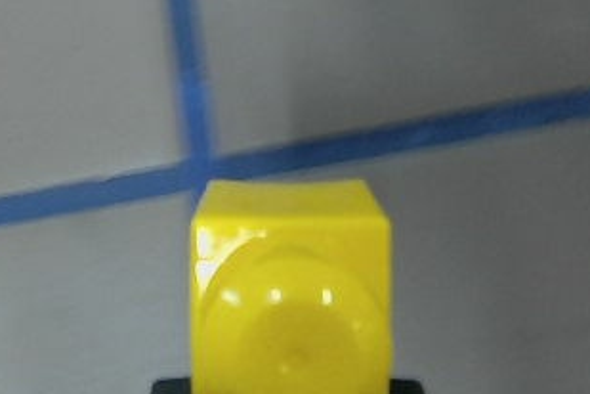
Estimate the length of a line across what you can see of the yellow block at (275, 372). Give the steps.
True span ≈ 2.9 cm
Endpoints: (193, 372), (388, 372)
Span in the image = 388 − 193 = 195 px
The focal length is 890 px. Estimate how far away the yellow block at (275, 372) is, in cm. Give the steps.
Distance = focal length × true span / span in the image = 890 × 2.9 / 195 = 13.2 cm
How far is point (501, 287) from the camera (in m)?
0.290
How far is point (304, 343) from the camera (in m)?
0.126
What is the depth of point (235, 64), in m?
0.302
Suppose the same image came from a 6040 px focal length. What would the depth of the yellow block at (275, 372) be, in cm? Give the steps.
Distance = focal length × true span / span in the image = 6040 × 2.9 / 195 = 89.8 cm
